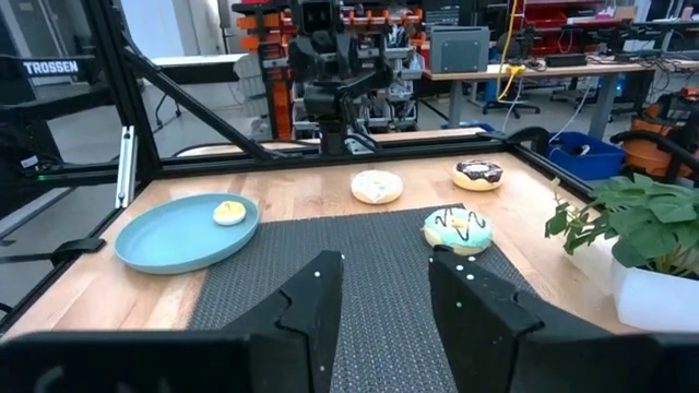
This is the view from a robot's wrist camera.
Out of point (223, 286) and point (56, 262), which is closer in? Tell me briefly. -> That would be point (223, 286).
Work out how far point (265, 92) is from the camera's viewpoint. Tell me briefly. -> About 2.46m.
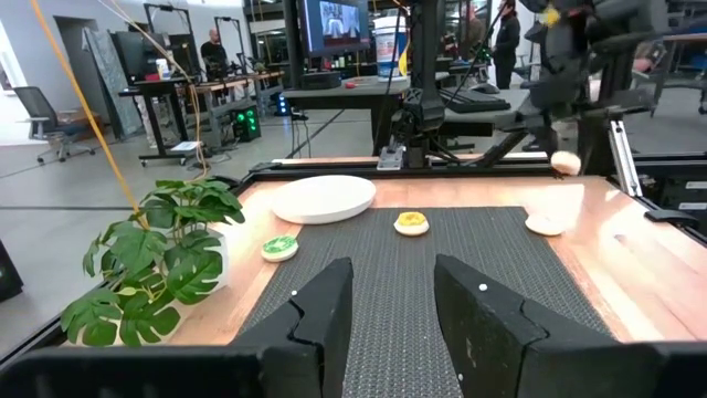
Out of point (99, 29) and point (40, 212), which is closer in? Tell me briefly. -> That would be point (40, 212).
Work out how far point (203, 25) is from the camera's viewpoint. Tell me briefly. -> About 4.93m.
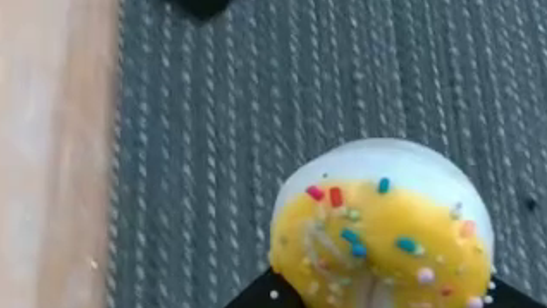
Out of point (116, 279) and point (413, 26), which is closer in? Tell me briefly. -> That would be point (116, 279).
Work out how far point (348, 166) is from the camera's viewpoint. Tell me briefly. -> About 0.07m.
